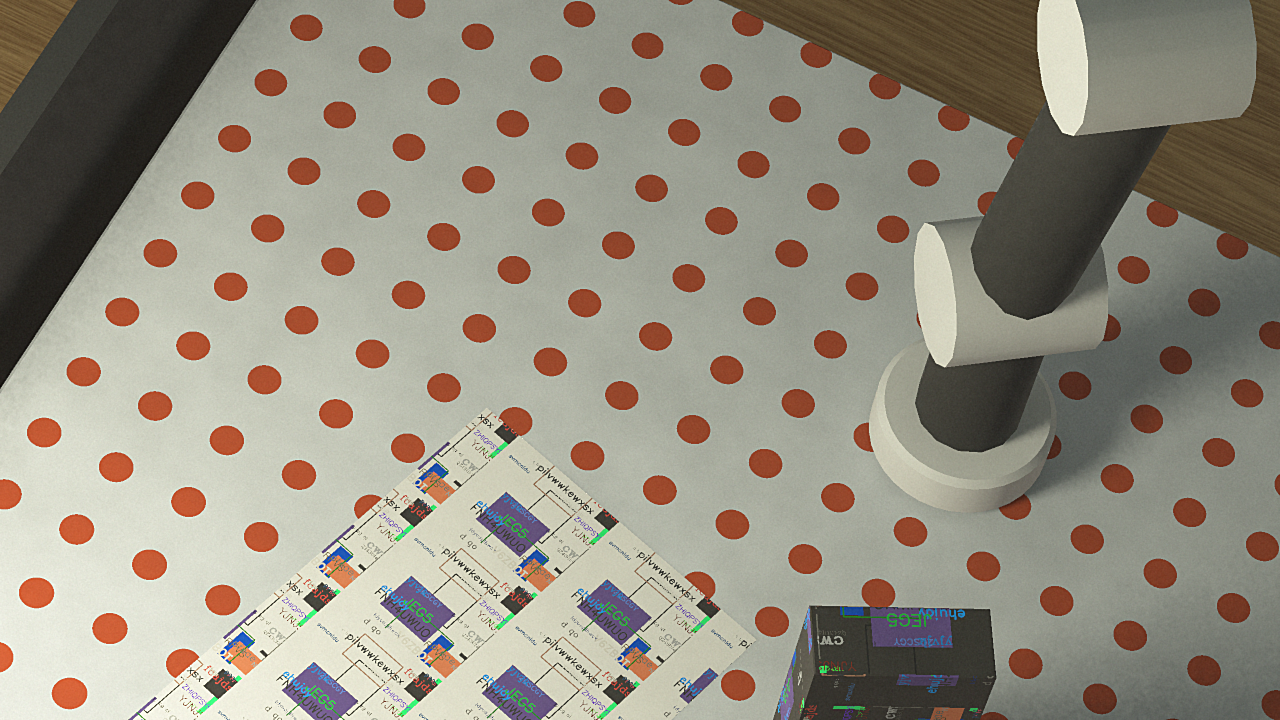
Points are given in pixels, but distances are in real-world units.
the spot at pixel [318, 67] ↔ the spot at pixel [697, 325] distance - 0.28 meters
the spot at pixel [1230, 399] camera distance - 2.89 meters
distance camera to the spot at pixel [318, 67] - 2.94 meters
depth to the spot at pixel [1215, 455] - 2.87 meters
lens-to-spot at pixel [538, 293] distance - 2.87 meters
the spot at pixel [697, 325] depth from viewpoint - 2.87 meters
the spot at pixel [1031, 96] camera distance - 3.90 meters
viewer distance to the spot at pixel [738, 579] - 2.79 meters
